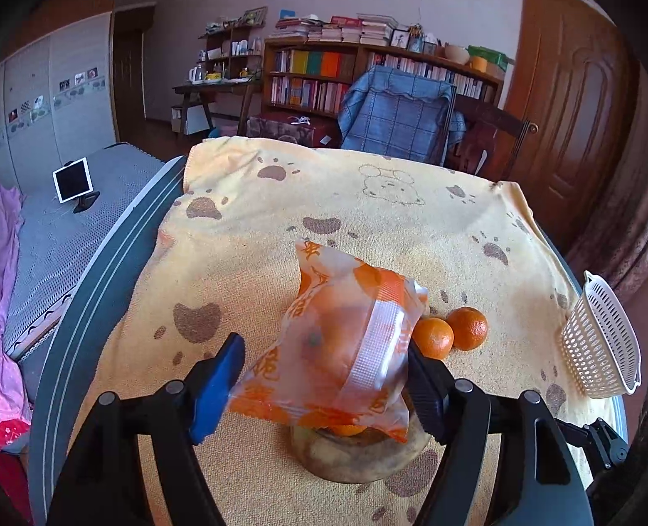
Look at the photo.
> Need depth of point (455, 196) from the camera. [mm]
Approximately 398 millimetres.
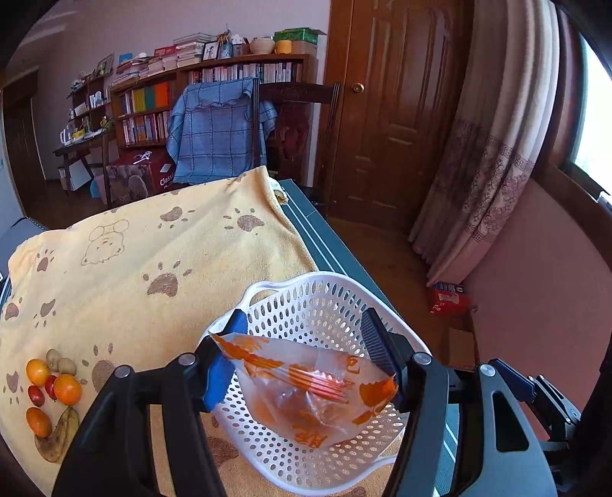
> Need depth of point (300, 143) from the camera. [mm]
Approximately 1069 millimetres.
